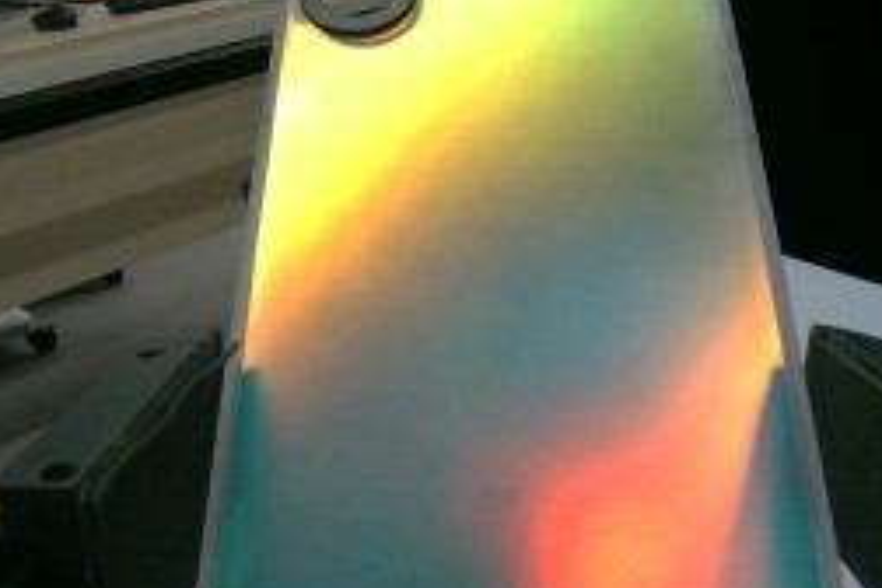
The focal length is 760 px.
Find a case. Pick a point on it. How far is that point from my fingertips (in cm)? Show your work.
Where the fingertips would meet: at (496, 379), depth ≈ 11.4 cm
Case: at (512, 365), depth ≈ 8.8 cm
Ahead = object depth - fingertip depth = 8.8 - 11.4 = -2.6 cm
Right of the fingertips ≈ 0.0 cm
Down from the fingertips ≈ -0.3 cm
Straight-line distance = √(ahead² + right² + down²) = √((-2.6)² + 0.0² + (-0.3)²) = 2.6 cm
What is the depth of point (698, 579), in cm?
8.0
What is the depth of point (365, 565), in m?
0.081
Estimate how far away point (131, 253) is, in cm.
146.1
